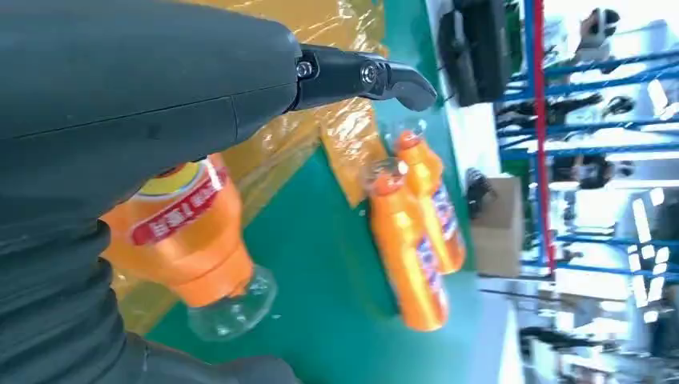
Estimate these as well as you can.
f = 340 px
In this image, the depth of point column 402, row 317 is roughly 56.9 cm.
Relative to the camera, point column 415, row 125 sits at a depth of 50.1 cm.
